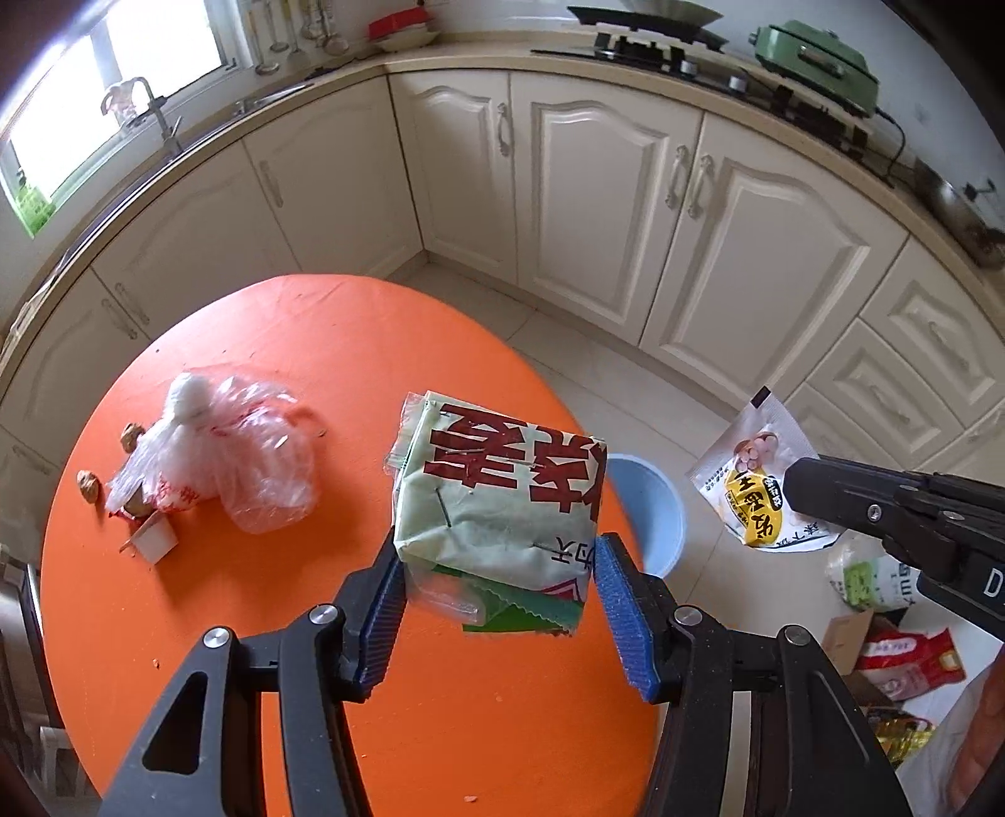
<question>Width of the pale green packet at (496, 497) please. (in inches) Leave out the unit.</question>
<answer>2.2</answer>
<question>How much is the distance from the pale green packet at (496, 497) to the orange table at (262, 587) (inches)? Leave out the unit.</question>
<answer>7.1</answer>
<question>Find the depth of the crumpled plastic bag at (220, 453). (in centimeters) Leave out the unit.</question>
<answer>19.1</answer>
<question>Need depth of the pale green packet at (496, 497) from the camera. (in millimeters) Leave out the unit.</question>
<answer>104</answer>
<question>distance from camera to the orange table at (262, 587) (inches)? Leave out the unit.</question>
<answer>7.5</answer>
